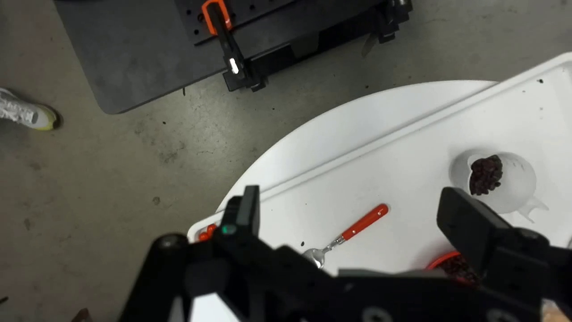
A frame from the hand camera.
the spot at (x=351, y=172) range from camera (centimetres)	52.0
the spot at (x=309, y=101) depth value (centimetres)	139.5
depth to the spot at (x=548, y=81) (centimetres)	47.4
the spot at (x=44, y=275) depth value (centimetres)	168.2
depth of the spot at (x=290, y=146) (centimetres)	52.5
